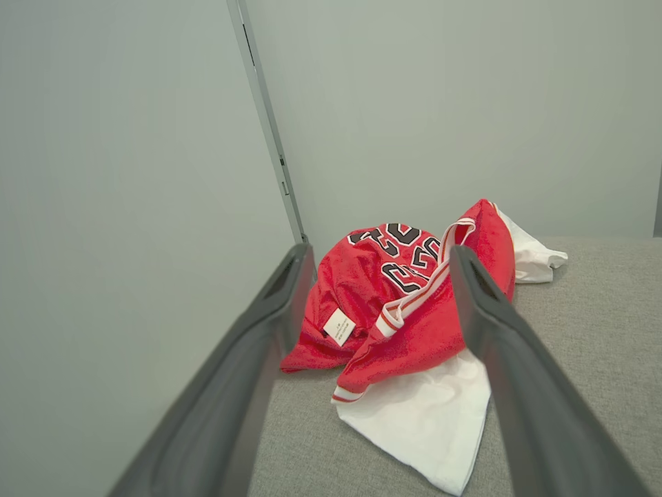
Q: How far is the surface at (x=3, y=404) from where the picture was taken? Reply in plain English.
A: The depth of the surface at (x=3, y=404) is 47.9 cm.
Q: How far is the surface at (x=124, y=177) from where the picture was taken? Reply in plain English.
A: The depth of the surface at (x=124, y=177) is 60.8 cm.
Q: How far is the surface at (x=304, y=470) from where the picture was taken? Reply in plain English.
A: The depth of the surface at (x=304, y=470) is 27.7 cm.
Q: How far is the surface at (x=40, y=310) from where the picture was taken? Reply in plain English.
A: The depth of the surface at (x=40, y=310) is 52.8 cm.
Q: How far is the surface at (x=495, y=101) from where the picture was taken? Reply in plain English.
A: The depth of the surface at (x=495, y=101) is 71.4 cm.
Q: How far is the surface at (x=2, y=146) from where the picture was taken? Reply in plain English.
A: The depth of the surface at (x=2, y=146) is 43.7 cm.
